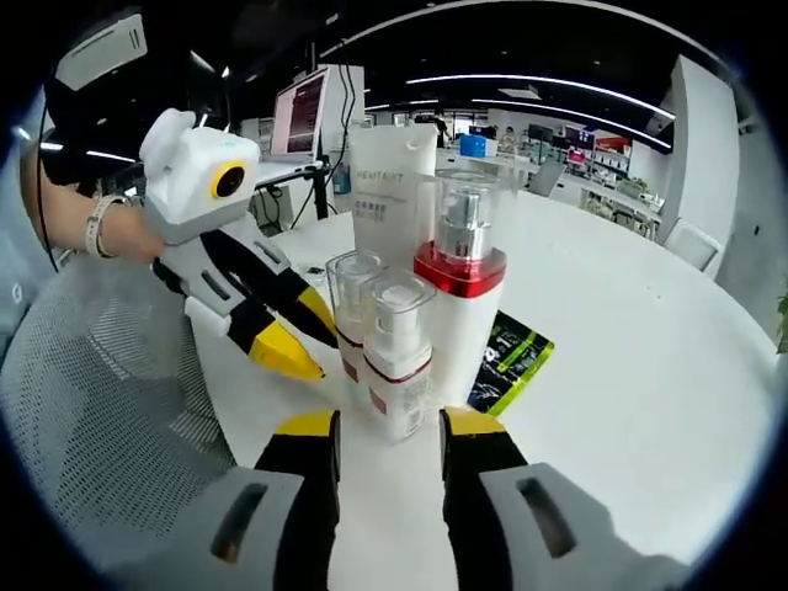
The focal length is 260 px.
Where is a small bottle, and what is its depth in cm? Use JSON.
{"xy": [398, 350], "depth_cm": 11.2}
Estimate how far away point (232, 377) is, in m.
0.206
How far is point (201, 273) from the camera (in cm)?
12.7
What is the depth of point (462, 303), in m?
0.107
